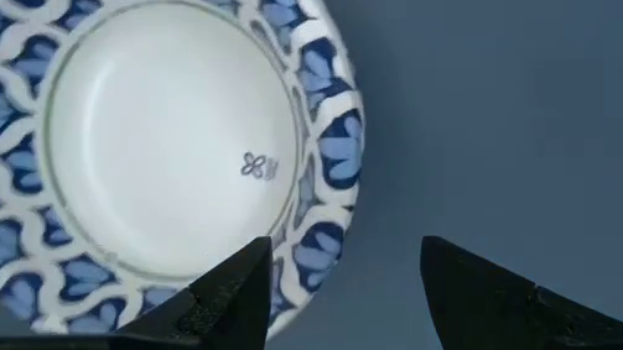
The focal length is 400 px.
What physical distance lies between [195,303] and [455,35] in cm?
16.0

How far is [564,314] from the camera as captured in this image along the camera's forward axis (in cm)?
6.3

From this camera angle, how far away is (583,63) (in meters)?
0.167

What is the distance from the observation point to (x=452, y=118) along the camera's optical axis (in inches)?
7.10

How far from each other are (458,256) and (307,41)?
87 mm

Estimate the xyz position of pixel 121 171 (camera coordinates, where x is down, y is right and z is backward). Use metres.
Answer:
(-0.002, -0.088, -0.186)

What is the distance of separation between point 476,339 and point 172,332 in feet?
0.186

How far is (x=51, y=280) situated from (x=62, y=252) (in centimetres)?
1.3

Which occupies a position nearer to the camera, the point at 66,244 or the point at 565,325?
the point at 565,325

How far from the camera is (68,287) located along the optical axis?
0.174 m

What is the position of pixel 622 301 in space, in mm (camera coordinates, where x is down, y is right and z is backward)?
(56, 137, -173)

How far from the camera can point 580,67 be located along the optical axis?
0.167 metres

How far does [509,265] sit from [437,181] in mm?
51

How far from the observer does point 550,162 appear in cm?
17.4

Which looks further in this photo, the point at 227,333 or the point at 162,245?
the point at 162,245

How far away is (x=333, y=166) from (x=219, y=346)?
0.276 feet

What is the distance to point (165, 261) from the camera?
0.185 metres

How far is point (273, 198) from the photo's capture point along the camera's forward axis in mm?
171

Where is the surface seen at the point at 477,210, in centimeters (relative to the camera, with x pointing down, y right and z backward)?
(1.6, 7.6, -18.2)

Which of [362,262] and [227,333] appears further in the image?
[362,262]

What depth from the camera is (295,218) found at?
0.150 meters
